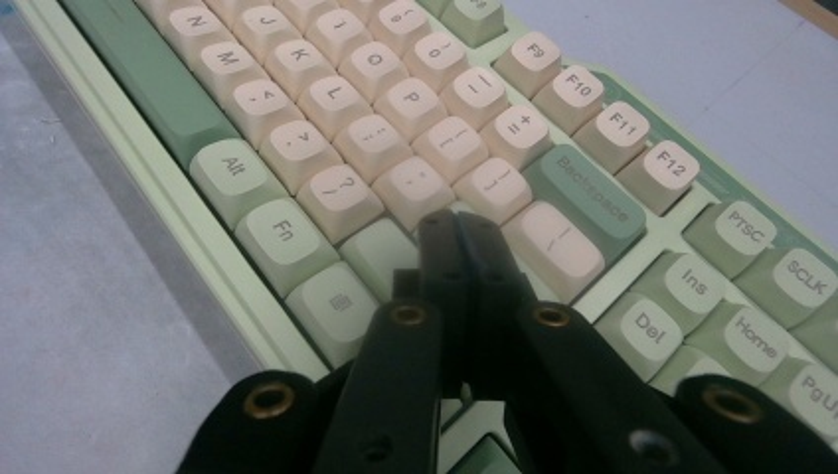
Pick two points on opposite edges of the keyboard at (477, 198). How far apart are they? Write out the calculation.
Physical size ≈ 21.1 cm
Opposite edges: (119, 152), (813, 242)
Apparent size = √((813 − 119)² + (242 − 152)²) = 700 px
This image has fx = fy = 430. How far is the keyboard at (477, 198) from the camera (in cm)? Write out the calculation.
Depth = focal length × physical size ÷ apparent size = 430 × 21.1 ÷ 700 = 13.0 cm
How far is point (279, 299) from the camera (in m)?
0.107
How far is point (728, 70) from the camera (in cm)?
23.3
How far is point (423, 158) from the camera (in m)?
0.127
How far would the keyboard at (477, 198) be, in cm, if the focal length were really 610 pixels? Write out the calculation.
Depth = focal length × physical size ÷ apparent size = 610 × 21.1 ÷ 700 = 18.4 cm
